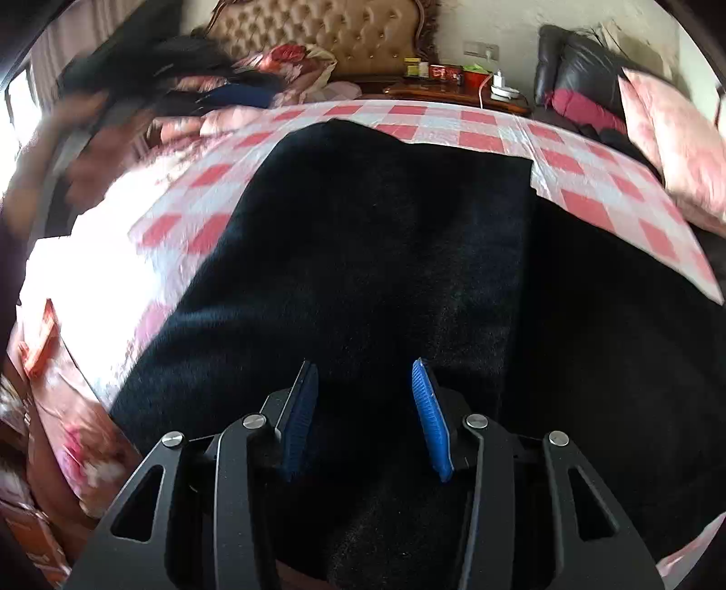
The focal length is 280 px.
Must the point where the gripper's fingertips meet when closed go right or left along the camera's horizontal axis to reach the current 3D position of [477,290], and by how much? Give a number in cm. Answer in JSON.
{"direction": "right", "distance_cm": 5.4}

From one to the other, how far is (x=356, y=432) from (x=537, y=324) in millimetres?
105

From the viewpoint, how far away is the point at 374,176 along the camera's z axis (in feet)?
0.597

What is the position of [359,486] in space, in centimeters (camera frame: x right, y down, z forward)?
(-0.2, 7.5, 9.5)

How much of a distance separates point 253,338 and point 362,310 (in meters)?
0.057

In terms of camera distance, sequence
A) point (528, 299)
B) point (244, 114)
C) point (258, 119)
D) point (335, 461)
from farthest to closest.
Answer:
point (244, 114)
point (258, 119)
point (528, 299)
point (335, 461)

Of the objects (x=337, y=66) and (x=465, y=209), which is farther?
(x=337, y=66)

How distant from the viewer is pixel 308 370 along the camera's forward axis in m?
0.107

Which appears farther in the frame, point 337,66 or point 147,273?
point 337,66

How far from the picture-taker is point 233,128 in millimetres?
1059

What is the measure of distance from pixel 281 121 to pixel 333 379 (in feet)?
1.470

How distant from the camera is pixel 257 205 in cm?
17.6

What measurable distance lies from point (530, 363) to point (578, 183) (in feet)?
0.775

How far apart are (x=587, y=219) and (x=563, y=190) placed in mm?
44

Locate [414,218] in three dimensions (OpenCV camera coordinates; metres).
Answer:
(0.031, -0.050, 0.164)

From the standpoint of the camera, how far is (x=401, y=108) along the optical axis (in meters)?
0.361

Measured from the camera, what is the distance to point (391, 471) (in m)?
0.096

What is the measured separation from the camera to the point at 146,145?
1714 mm

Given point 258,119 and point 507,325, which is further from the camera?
point 258,119

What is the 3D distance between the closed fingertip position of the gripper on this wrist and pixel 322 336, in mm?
29

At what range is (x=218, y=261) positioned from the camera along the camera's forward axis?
162 mm

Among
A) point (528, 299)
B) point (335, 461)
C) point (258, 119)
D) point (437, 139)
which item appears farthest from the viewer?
point (258, 119)

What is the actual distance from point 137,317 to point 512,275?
267mm

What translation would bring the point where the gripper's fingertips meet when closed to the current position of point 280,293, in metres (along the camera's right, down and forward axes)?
(-0.046, -0.040, 0.018)

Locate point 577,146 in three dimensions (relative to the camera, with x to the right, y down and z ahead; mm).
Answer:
(317, -227, 275)

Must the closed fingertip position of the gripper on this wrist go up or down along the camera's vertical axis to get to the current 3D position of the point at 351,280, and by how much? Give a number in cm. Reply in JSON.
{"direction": "up", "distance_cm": 4.7}

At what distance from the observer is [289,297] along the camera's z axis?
0.145 meters
